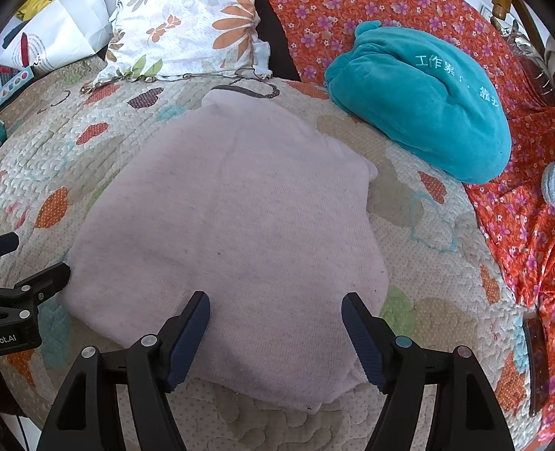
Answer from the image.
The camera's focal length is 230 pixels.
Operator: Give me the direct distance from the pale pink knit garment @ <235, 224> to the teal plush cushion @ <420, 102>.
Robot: 31.1 cm
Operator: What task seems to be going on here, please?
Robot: Handling or folding a garment
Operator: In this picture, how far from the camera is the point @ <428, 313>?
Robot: 16.4 cm
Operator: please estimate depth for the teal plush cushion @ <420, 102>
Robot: 24.5 cm
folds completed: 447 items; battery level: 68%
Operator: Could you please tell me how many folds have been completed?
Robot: The number of folds completed is 447 items.
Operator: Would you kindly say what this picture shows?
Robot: The picture shows black gripper fingers near a pale pink folded fabric item on a patterned cloth, with cushions and colourful fabrics around it.
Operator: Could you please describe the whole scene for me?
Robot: A pale pink piece of fabric, apparently a folded garment, lies on a patterned cloth with leaf-like shapes. Around it are a plump teal item, a white cushion with a leaf print and a red-orange floral fabric. Black gripper fingers reach in from the bottom and left edges.
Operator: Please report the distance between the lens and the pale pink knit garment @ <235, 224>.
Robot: 14.2 cm
